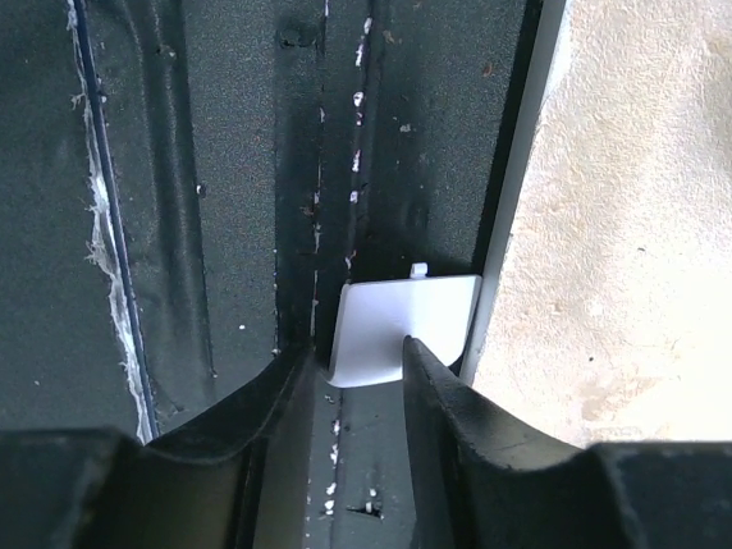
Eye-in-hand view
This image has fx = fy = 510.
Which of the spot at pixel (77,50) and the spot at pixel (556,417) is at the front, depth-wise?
spot at pixel (77,50)
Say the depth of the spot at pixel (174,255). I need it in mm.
131
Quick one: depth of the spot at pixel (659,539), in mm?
29
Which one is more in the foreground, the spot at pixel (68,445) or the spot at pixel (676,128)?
spot at pixel (68,445)
